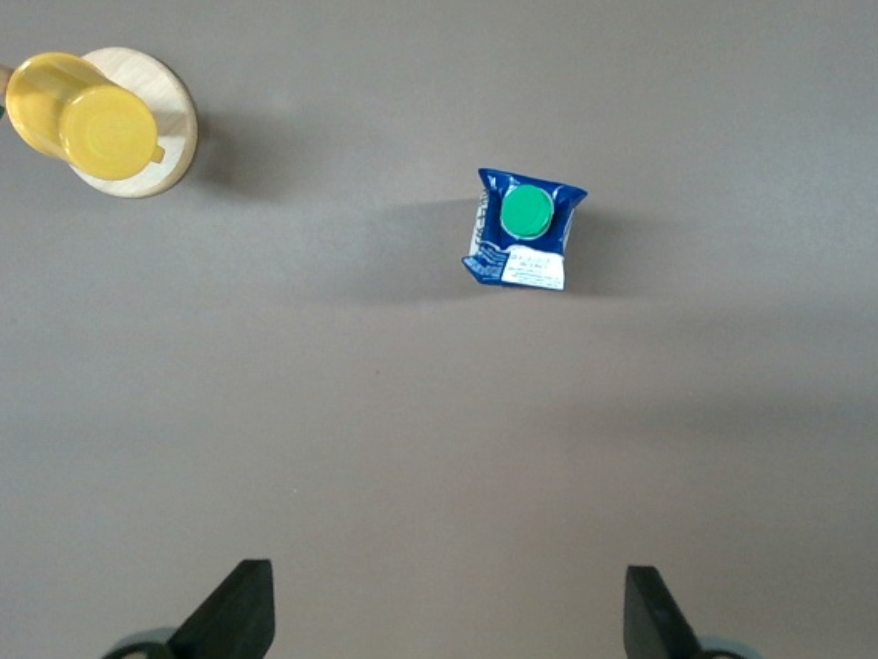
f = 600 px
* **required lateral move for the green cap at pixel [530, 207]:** Right
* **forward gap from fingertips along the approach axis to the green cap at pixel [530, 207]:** 22cm
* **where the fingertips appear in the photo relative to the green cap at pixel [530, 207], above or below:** Below
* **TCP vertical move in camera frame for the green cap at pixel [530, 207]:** Up
